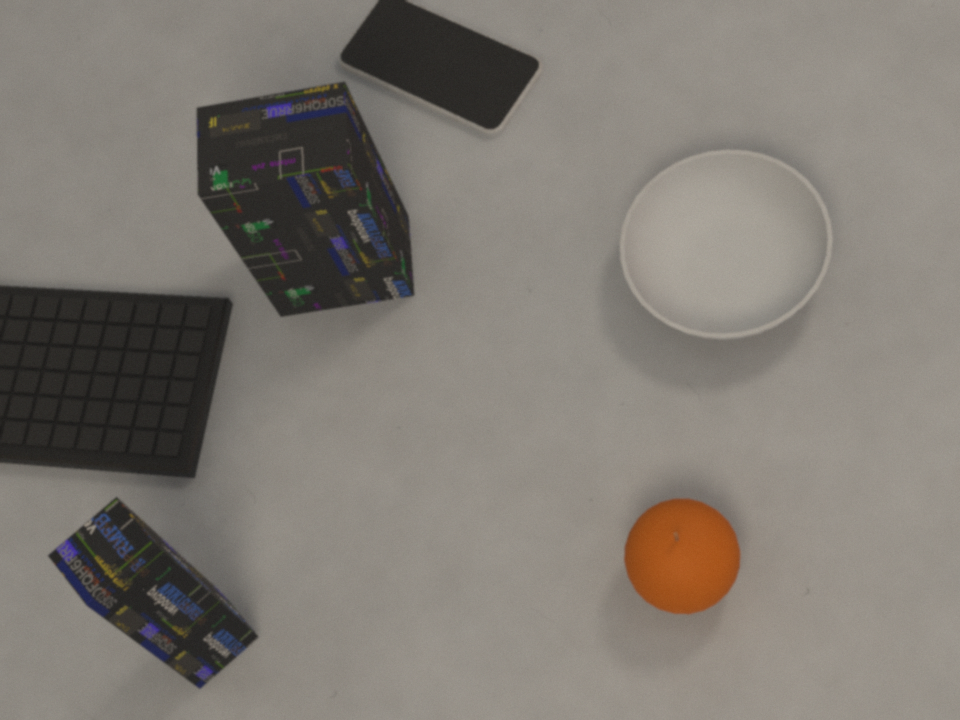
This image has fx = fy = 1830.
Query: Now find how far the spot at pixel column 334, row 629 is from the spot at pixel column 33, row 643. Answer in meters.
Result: 0.21 meters.
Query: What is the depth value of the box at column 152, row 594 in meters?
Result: 1.04 meters.
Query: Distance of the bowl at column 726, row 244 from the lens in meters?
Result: 1.22 meters.
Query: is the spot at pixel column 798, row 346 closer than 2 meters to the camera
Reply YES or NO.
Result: YES.
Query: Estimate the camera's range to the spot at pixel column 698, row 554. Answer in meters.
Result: 1.08 meters.
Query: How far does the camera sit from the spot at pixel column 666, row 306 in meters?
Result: 1.20 meters.
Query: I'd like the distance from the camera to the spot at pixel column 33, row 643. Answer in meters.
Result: 1.21 meters.
